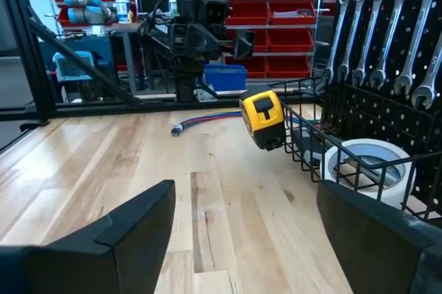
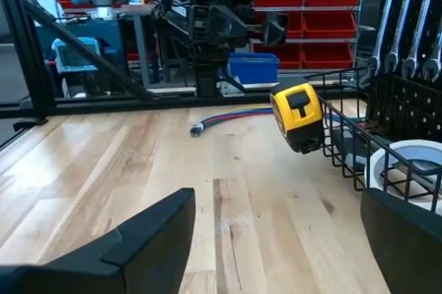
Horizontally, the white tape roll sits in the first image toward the right.
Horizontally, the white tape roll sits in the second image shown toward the right.
